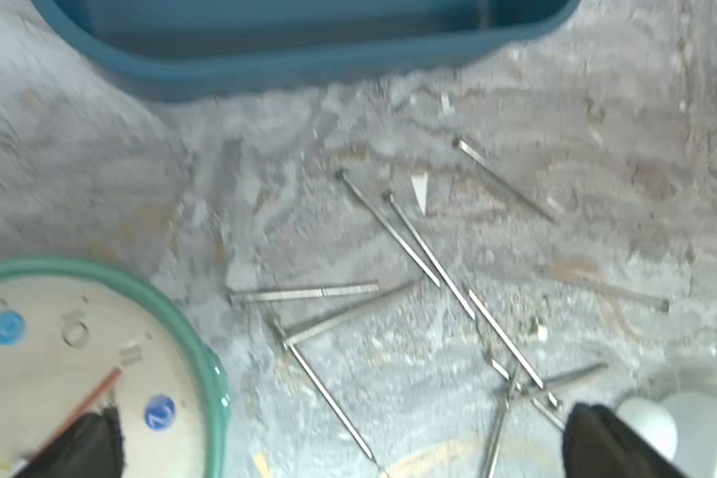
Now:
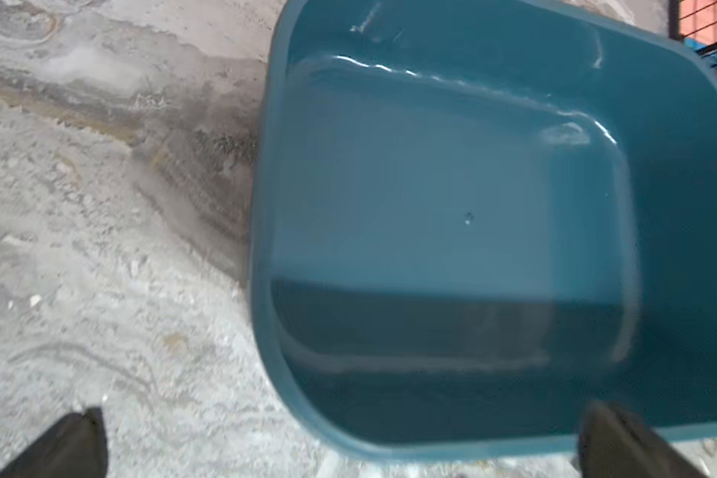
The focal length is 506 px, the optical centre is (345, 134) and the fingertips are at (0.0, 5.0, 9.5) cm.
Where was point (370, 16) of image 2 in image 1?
out of view
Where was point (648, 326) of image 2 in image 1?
[504, 15]
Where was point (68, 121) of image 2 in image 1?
out of view
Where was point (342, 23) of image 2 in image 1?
out of view
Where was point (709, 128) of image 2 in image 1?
out of view
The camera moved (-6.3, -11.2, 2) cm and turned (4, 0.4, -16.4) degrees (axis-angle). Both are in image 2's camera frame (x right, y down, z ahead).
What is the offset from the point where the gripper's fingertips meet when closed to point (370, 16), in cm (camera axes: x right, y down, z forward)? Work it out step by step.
Same point in image 1: out of view, so can't triangulate
Depth ≈ 21.7 cm
Right of the camera ≈ 1.1 cm
Down from the camera ≈ -4.7 cm
Offset = (right, down, depth) - fingertips = (1.1, -4.7, 21.7) - (0.0, 5.0, 9.5) = (1.1, -9.7, 12.2) cm
If I closed now, would that point be between the fingertips? no
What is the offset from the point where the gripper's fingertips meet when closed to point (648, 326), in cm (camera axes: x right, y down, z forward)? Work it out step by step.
Same point in image 1: (504, 15)
Lens distortion: small, but non-square pixels can throw off triangulation
Depth ≈ 27.0 cm
Right of the camera ≈ 16.2 cm
Down from the camera ≈ 9.6 cm
Offset = (right, down, depth) - fingertips = (16.2, 9.6, 27.0) - (0.0, 5.0, 9.5) = (16.2, 4.6, 17.5) cm
If I closed now, would that point be between the fingertips? no
